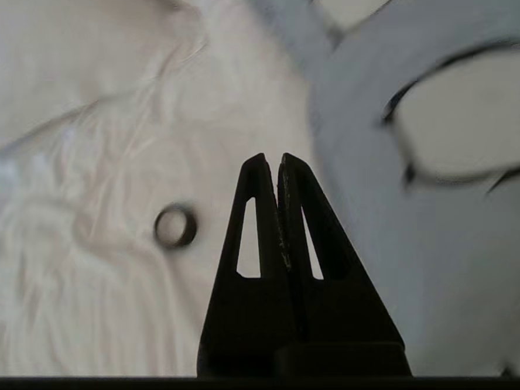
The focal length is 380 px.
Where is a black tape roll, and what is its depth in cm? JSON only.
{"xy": [175, 225], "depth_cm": 47.1}
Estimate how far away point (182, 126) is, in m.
0.56
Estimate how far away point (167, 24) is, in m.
0.63
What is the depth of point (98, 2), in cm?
59.5
